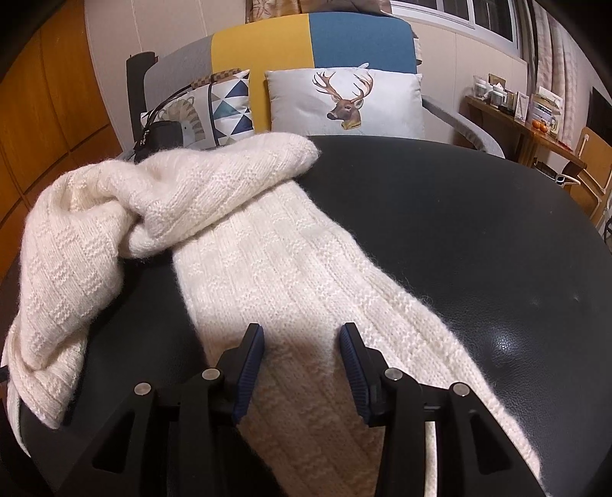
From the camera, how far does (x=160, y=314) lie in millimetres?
146

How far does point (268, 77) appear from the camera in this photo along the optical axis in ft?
1.891

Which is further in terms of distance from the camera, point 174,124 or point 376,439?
point 174,124

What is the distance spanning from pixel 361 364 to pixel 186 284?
0.427ft

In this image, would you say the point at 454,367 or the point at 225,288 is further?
the point at 225,288

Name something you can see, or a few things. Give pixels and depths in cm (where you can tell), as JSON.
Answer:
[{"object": "sofa", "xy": [306, 42]}, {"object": "patterned cushion", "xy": [226, 103], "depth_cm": 58.6}, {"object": "deer cushion", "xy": [344, 103], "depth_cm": 55.6}, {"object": "wooden shelf", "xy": [528, 132]}, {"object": "table", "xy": [459, 229], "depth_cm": 16.8}, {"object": "sweater", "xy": [275, 260], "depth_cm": 15.7}]

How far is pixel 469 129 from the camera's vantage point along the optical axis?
395mm

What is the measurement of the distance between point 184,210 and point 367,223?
5.64 inches

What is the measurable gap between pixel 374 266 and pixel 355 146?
0.215 m

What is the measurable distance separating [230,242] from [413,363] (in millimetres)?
147

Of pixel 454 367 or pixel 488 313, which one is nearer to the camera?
pixel 454 367

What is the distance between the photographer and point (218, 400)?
0.220ft

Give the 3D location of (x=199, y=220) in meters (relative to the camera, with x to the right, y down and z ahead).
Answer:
(-0.081, -0.037, 0.173)

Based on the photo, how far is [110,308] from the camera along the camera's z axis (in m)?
0.156

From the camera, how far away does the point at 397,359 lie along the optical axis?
10.7 cm

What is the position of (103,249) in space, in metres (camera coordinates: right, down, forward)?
(-0.141, -0.013, 0.124)

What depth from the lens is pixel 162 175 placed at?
15.8 cm

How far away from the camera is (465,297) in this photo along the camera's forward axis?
12.9cm
